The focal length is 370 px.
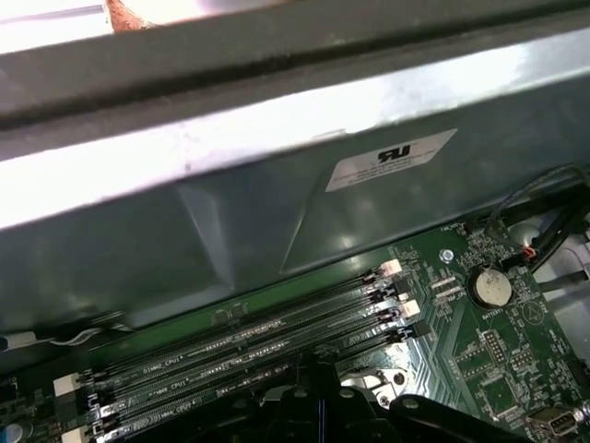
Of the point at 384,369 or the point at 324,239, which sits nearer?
the point at 324,239

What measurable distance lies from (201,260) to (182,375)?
0.269 feet

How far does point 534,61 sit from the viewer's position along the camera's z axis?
48mm

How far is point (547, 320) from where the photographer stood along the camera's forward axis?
0.642 feet

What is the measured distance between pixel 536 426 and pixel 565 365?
3.7 cm

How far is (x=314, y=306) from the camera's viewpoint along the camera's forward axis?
182 mm

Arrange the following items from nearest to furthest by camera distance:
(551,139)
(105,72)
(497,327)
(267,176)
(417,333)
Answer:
(105,72)
(267,176)
(551,139)
(417,333)
(497,327)

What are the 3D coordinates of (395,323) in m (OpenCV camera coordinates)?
(0.049, 0.047, 0.178)

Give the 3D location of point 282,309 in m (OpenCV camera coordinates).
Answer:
(-0.006, 0.041, 0.180)

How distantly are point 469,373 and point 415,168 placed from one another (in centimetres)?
13.4

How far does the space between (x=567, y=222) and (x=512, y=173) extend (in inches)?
4.29

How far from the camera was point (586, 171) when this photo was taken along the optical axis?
0.631 ft

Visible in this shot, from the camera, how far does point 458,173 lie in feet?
0.39

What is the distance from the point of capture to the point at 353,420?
10.1 cm

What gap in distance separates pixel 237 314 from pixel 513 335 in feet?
0.47

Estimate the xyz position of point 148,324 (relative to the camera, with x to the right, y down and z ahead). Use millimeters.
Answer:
(-69, 46, 172)

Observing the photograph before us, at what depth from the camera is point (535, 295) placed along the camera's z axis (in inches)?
7.86

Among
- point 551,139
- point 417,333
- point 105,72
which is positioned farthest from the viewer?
point 417,333

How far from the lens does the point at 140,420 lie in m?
0.16

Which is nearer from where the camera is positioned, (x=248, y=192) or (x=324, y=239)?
(x=248, y=192)

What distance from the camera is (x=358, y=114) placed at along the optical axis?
4.2 centimetres

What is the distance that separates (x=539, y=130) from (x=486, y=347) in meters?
0.12
